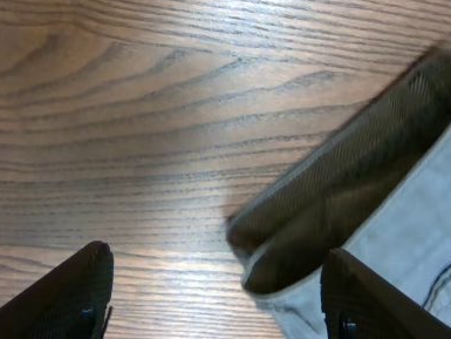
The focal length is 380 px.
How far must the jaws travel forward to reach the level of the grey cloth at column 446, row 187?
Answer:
0.12m
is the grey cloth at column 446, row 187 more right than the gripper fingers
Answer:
Yes
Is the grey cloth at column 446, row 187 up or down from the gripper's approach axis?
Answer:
Down
